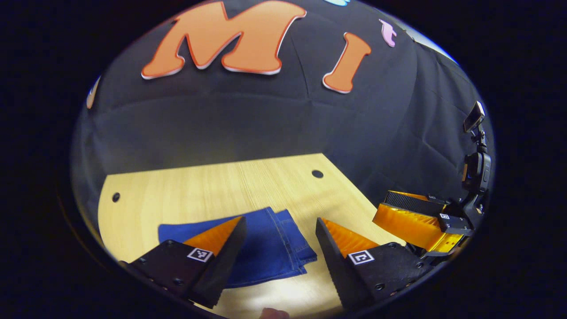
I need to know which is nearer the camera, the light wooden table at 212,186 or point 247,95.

Point 247,95.

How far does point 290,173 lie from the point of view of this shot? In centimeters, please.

60.8cm.

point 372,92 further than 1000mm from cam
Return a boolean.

False

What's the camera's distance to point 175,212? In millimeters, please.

344mm.

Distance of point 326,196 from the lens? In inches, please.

21.2in.

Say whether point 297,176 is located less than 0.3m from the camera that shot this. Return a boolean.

False

